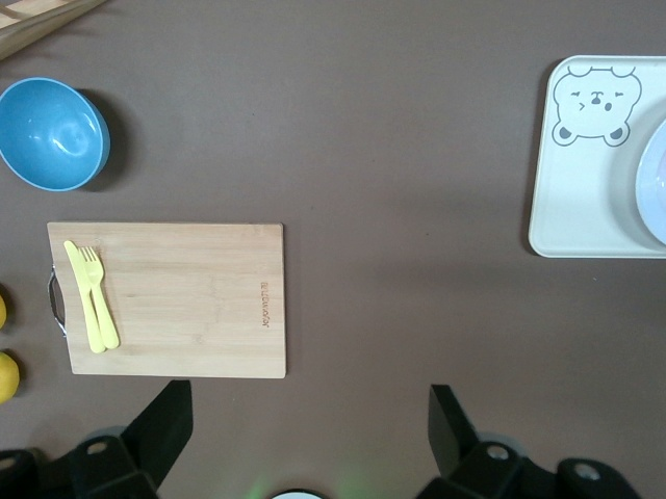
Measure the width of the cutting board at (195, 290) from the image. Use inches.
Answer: 12.8
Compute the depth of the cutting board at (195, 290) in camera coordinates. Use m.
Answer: 0.582
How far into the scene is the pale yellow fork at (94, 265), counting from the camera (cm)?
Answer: 57.0
